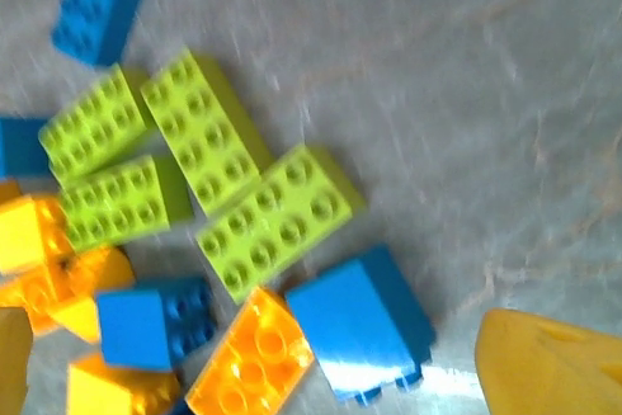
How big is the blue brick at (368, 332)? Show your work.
Physical span ≈ 4.2 cm
Edges: (333, 266), (397, 386)
Span in pixels = √((397 − 333)² + (386 − 266)²) = 136 px
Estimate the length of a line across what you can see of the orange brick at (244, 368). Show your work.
Physical span ≈ 3.3 cm
Edges: (217, 349), (288, 399)
Span in pixels = √((288 − 217)² + (399 − 349)²) = 87 px
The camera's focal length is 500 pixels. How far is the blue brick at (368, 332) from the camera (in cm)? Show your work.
Distance = focal length × physical span / span in pixels = 500 × 4.2 / 136 = 15.4 cm
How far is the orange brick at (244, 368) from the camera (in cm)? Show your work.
Distance = focal length × physical span / span in pixels = 500 × 3.3 / 87 = 19.0 cm
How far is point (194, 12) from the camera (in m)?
0.230
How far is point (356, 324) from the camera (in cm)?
16.1
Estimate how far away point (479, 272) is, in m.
0.172
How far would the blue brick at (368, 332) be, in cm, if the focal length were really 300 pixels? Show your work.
Distance = focal length × physical span / span in pixels = 300 × 4.2 / 136 = 9.3 cm
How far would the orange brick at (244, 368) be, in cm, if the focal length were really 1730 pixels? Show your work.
Distance = focal length × physical span / span in pixels = 1730 × 3.3 / 87 = 65.6 cm
